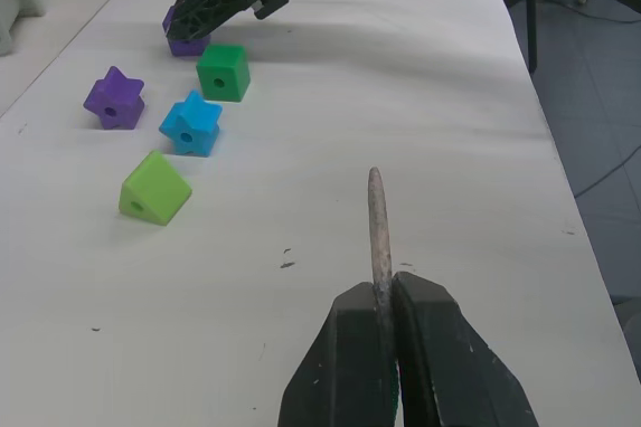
[request] Which direction, right or left in the image, do you nudge the dark green cube near (223, 68) to move it farther from the purple block near (115, 102)?
[reply] right
[request] If you faced the camera, which of your ears, right or left, would be farther from the light green wedge-shaped block near (156, 191)?
[reply] left
